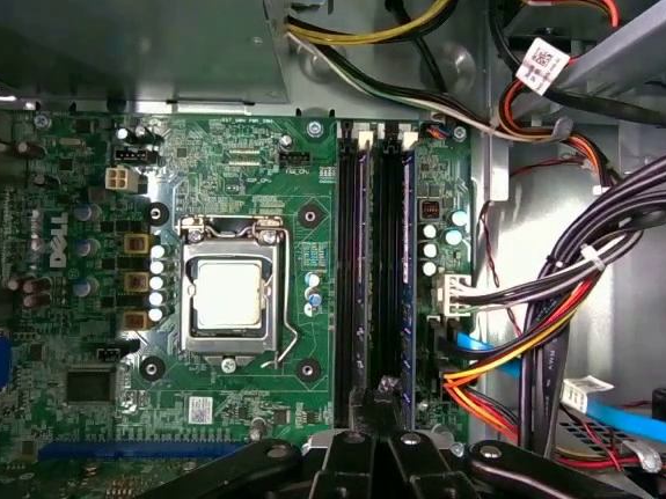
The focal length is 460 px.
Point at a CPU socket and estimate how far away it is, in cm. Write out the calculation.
Location: (234, 276)
Endpoints: (232, 216), (234, 356)
Apparent size = √((234 - 232)² + (356 - 216)²) = 140 px
Real size ≈ 6.7 cm
Distance = focal length · real size / apparent size = 460 · 6.7 / 140 = 22.0 cm
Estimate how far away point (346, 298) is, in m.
0.222
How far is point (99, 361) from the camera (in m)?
0.219
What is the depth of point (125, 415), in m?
0.218
